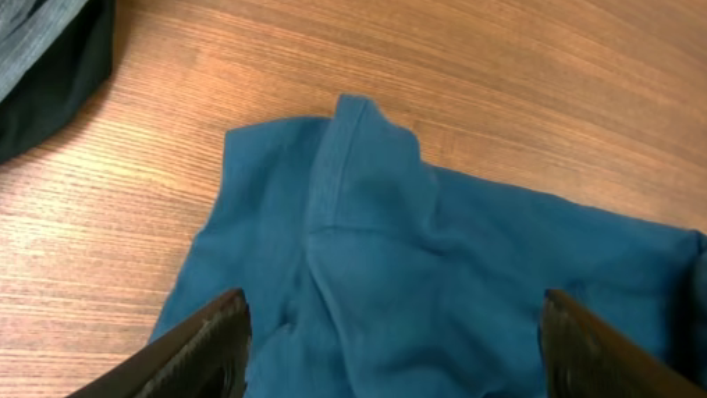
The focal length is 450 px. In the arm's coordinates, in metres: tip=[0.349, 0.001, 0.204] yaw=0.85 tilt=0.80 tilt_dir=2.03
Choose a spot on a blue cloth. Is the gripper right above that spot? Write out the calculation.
Blue cloth: pixel (393, 256)
Spot straight below the gripper: (273, 284)
Offset right in the picture ≈ 0.081 m
Offset up in the picture ≈ 0.019 m
Picture right, in the arm's axes = (cos(yaw), sin(yaw)) = (cos(0.85), sin(0.85)) = (0.660, 0.751)
Picture up, in the arm's axes = (-sin(yaw), cos(yaw)) = (-0.751, 0.660)
Move = offset right · picture right + offset up · picture up = 0.081 · (0.660, 0.751) + 0.019 · (-0.751, 0.660) = (0.039, 0.073) m
New position = tip + move = (0.349, 0.001) + (0.039, 0.073) = (0.388, 0.074) m
Distance to move = √(0.039² + 0.073²) = 0.083 m
Lined up (within 0.02 m)? 0.083 ≥ 0.02, so no
